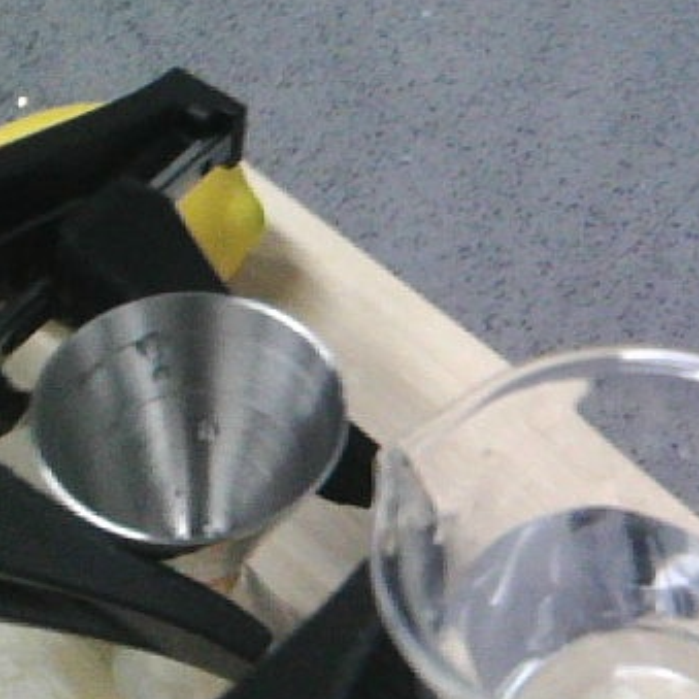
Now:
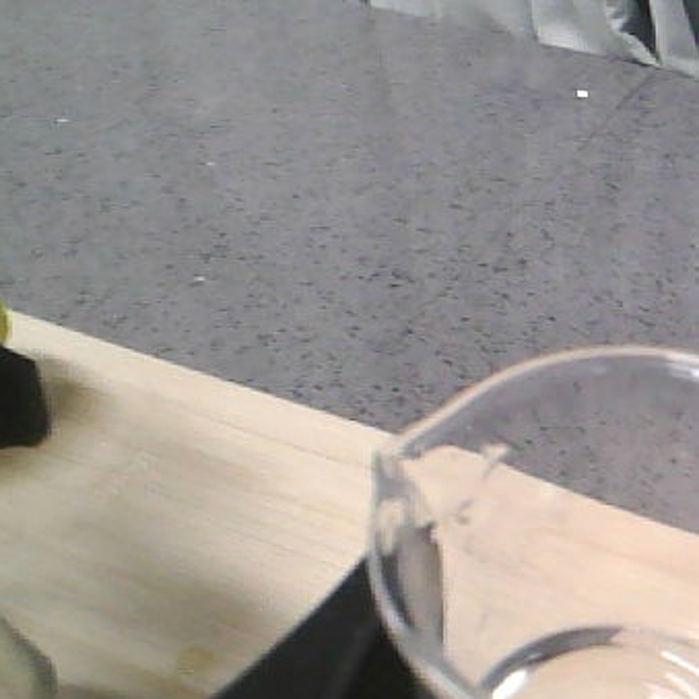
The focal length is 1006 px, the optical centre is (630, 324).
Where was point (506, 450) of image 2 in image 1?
moved
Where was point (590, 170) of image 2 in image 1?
out of view
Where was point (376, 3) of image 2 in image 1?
out of view
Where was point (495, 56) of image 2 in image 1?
out of view
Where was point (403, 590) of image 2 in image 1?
on the gripper
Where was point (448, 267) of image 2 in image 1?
[642, 218]
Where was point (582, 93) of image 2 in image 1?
out of view
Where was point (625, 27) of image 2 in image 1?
out of view
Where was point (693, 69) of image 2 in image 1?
out of view
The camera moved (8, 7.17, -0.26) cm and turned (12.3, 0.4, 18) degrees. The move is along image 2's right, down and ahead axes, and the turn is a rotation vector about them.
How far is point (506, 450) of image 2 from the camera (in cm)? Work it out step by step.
Same point in image 1: it moved, so can't triangulate
Estimated depth ~ 11.0 cm
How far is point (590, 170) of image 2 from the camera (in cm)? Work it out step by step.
Same point in image 1: out of view, so can't triangulate
Estimated depth ~ 49.7 cm
